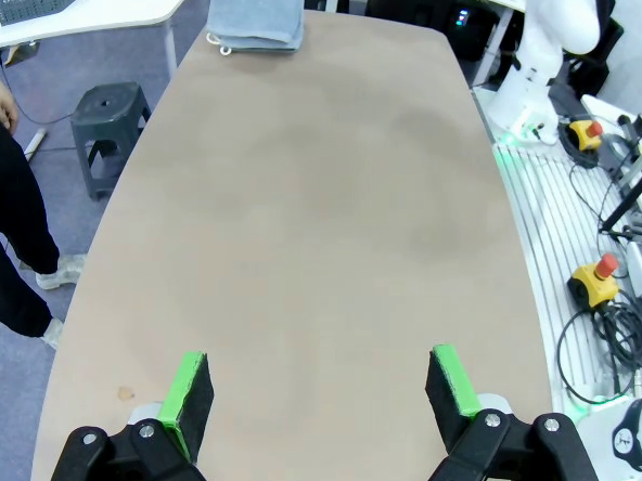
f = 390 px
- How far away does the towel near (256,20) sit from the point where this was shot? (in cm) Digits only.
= 66.6
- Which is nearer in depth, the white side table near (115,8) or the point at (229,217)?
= point at (229,217)
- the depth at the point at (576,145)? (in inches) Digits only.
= 36.5
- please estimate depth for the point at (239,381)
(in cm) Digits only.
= 38.5
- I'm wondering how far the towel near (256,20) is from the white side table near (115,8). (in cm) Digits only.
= 57.8
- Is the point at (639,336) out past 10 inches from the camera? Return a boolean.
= True
